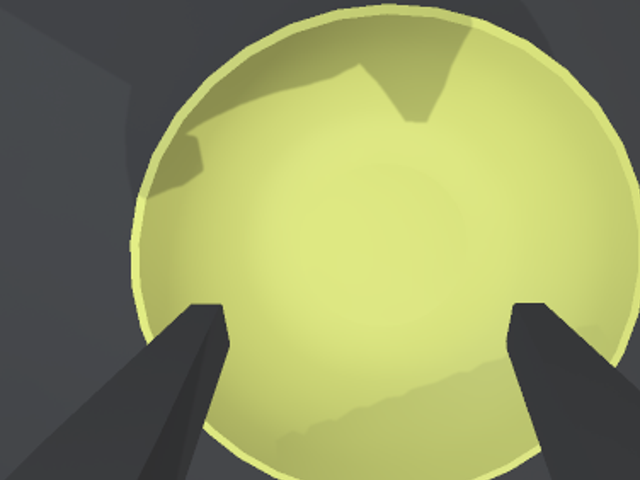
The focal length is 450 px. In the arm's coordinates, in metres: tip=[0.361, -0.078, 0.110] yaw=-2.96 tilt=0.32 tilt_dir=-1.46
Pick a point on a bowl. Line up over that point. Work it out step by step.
Bowl: pixel (387, 244)
Spot straight below the gripper: (363, 248)
Gap right in the picture ≈ 0.011 m
Gap up in the picture ≈ 0.002 m
Picture right, in the arm's axes = (cos(yaw), sin(yaw)) = (cos(-2.96), sin(-2.96)) = (-0.984, -0.181)
Picture up, in the arm's axes = (-sin(yaw), cos(yaw)) = (0.181, -0.984)
Move = gap right × picture right + gap up × picture up = 0.011 × (-0.984, -0.181) + 0.002 × (0.181, -0.984) = (-0.010, -0.004) m
Target = tip + move = (0.361, -0.078) + (-0.010, -0.004) = (0.351, -0.082) m
Length of the move = √((-0.010)² + (-0.004)²) = 0.011 m
Lined up to begin with (within 0.02 m)? 0.011 < 0.02, so yes
